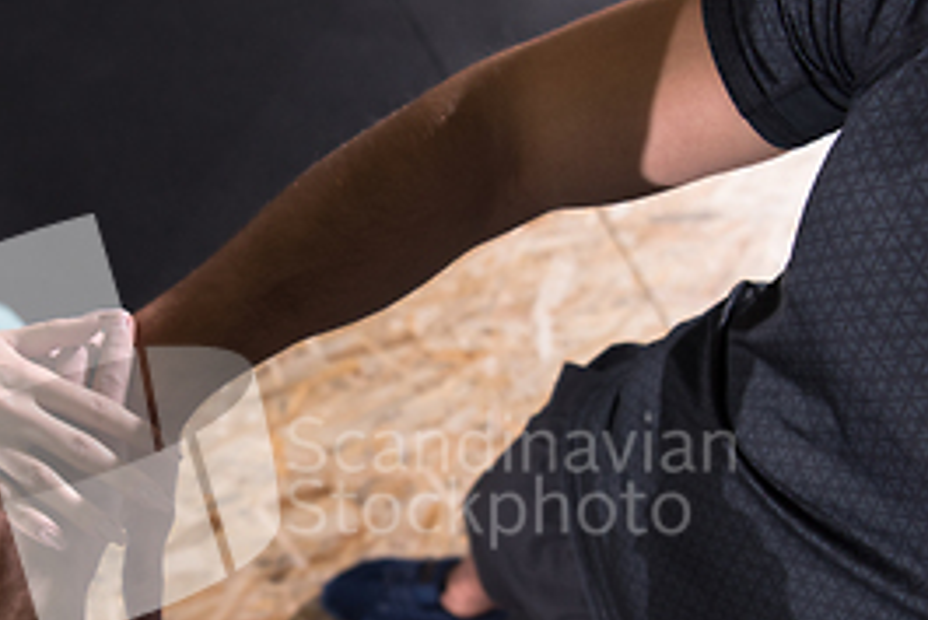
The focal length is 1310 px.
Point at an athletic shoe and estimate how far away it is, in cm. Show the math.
Position in the image: (400, 597)
Edges: (323, 590), (502, 611)
Span in pixels = sqrt((502 - 323)^2 + (611 - 590)^2) = 180 px
Actual span: about 20.2 cm
Distance from the camera = focal length * actual span / span in pixels = 1310 * 20.2 / 180 = 147.0 cm
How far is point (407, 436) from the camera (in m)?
1.613
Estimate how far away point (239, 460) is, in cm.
156.8
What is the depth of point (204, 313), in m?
0.954
